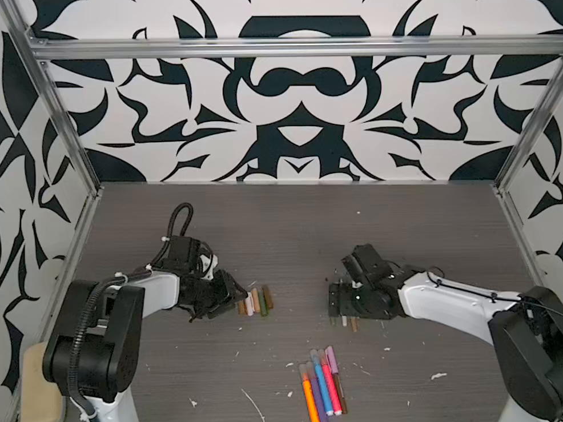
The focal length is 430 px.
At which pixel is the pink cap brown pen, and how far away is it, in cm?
(333, 362), 89.3 cm
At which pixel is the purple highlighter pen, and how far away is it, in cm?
(316, 393), 85.1 cm
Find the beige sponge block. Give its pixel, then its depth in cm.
(38, 418), 80.1 cm
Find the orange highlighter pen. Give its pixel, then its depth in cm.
(311, 408), 83.6 cm
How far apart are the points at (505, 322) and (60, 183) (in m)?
1.056
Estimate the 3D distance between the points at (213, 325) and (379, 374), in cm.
36.9
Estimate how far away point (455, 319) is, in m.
0.591
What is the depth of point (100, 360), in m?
0.493
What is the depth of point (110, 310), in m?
0.523
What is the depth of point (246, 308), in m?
0.974
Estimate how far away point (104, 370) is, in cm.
49.0
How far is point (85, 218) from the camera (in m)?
1.222
